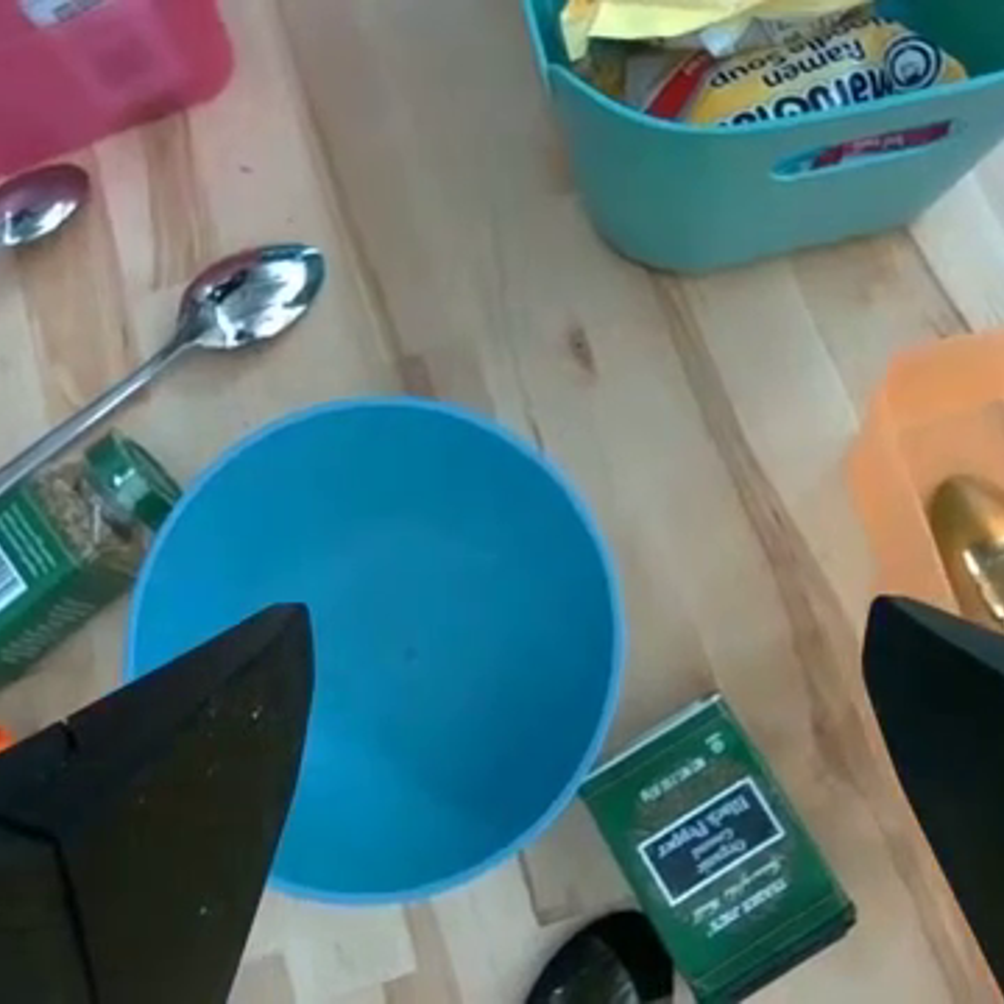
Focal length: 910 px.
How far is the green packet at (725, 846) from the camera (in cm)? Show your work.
Physical size ≈ 5.6 cm
Edge pixels: (640, 899), (790, 807)
Apparent size = √((790 − 640)² + (899 − 807)²) = 176 px
Distance from the camera = focal length × physical size ÷ apparent size = 910 × 5.6 ÷ 176 = 29.0 cm
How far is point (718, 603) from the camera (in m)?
0.339
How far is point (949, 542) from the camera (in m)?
0.334
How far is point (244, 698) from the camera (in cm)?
8.4
